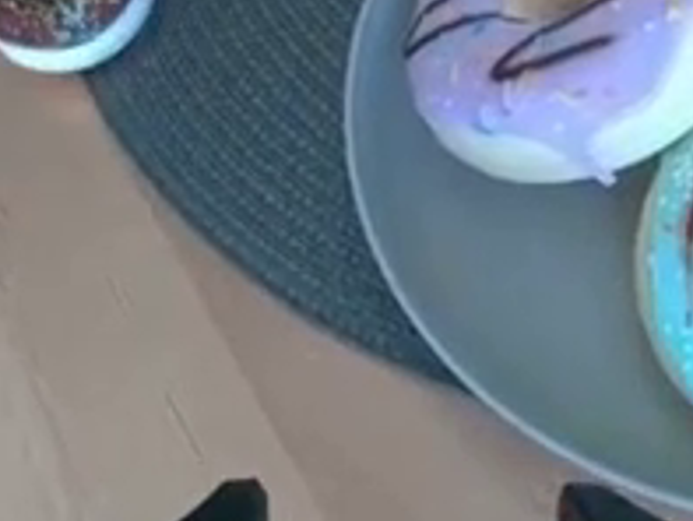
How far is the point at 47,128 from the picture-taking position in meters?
0.311

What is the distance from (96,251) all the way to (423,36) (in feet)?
0.321

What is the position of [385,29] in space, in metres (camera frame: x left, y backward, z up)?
(-0.009, -0.278, 0.054)

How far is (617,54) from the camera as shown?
227 mm

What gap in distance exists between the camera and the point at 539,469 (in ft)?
0.822

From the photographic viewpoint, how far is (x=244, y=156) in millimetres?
295

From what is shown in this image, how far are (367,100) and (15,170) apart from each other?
10.1cm

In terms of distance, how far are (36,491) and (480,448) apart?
0.347 ft

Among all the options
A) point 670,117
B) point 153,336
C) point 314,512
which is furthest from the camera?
point 153,336

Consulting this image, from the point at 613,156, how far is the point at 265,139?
0.097m

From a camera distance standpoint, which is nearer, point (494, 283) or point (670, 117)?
point (670, 117)

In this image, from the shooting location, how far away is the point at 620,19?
22.8 centimetres

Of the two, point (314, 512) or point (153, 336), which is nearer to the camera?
point (314, 512)

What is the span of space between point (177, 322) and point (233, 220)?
0.029 metres

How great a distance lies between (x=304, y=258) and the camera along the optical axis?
28.0cm

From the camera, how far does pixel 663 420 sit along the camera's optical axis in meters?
0.241

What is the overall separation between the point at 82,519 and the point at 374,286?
8.8 cm

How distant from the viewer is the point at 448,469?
0.834 ft

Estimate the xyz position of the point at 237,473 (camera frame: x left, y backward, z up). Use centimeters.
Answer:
(2.5, -26.2, -4.9)

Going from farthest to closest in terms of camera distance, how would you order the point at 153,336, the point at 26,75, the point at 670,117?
the point at 26,75
the point at 153,336
the point at 670,117

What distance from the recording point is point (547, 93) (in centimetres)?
23.4

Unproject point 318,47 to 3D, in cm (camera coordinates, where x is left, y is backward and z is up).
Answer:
(0.7, -30.5, 5.5)

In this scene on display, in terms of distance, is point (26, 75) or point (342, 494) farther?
point (26, 75)
